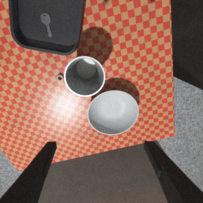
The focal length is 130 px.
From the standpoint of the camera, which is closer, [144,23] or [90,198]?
[144,23]

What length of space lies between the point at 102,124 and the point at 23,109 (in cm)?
24.7

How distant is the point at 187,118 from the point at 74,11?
1.56 meters

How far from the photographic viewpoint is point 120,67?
0.36 meters

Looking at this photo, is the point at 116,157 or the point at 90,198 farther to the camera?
the point at 116,157

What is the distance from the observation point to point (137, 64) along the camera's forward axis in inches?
14.32

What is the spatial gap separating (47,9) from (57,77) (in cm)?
15.2

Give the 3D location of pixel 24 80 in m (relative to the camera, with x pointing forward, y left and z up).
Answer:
(0.359, 0.212, 0.058)

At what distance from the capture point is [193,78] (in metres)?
0.76

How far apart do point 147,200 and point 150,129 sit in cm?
27.8

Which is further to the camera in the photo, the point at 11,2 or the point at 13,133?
the point at 13,133

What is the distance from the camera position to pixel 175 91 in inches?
52.36

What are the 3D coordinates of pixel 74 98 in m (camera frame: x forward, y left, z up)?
(0.392, 0.080, 0.008)

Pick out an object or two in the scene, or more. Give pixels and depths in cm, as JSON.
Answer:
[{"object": "bowl", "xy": [112, 112], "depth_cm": 41.7}, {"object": "nut", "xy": [58, 79], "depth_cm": 35.9}, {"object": "key", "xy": [46, 22], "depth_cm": 30.0}, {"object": "tray", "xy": [36, 31], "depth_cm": 30.9}, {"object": "cup", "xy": [84, 76], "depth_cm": 36.2}]

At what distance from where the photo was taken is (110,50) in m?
0.34

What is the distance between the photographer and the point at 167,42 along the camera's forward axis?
34.5cm

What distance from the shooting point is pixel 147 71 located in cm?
37.3

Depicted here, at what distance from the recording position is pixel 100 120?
41.5 centimetres
